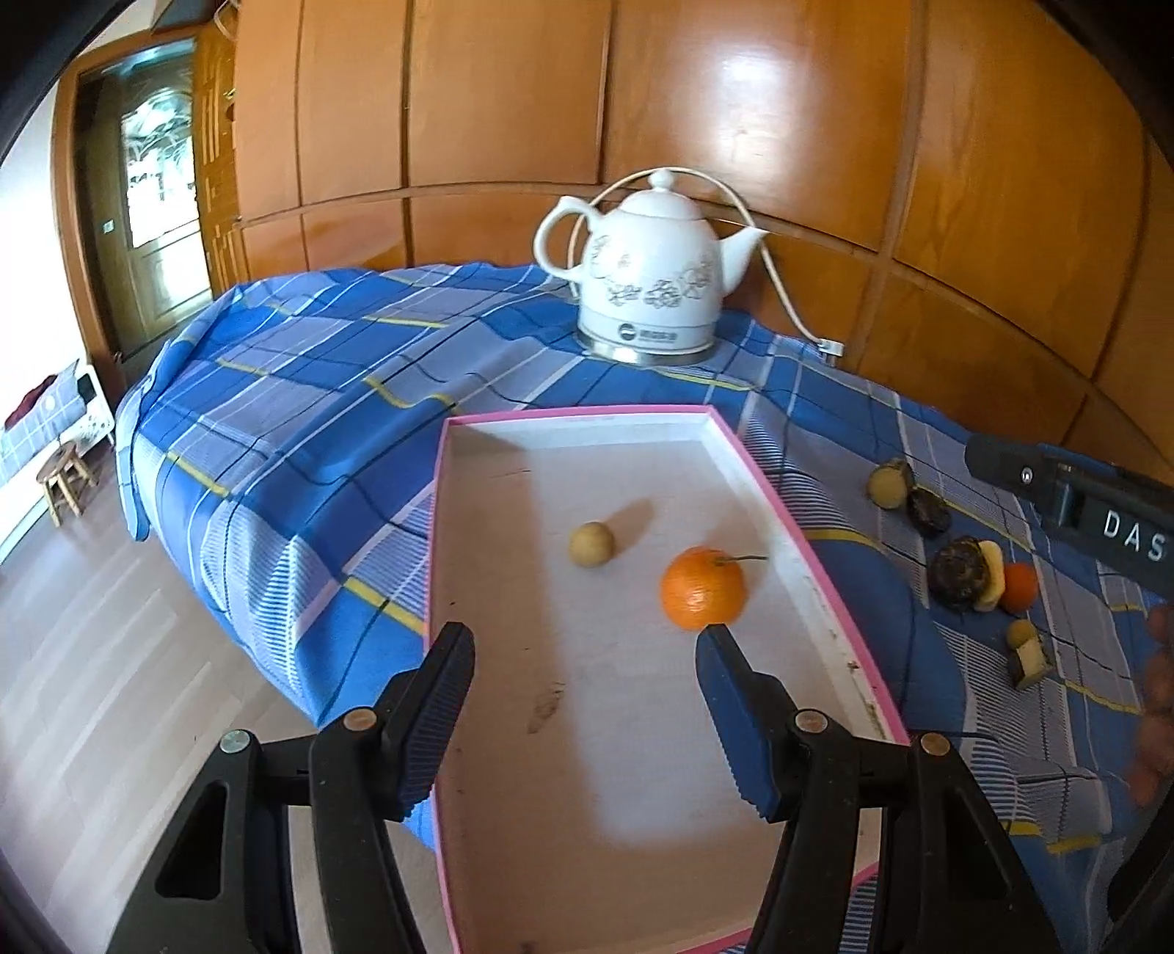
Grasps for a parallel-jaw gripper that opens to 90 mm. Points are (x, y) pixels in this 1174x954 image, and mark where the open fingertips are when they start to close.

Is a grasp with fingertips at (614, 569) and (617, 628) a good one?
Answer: No

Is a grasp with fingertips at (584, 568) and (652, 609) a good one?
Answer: No

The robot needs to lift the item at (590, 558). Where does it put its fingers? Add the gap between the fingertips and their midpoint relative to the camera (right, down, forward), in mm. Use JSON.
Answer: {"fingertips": [[559, 565], [619, 546]], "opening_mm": 35, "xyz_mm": [4, 23, 238]}

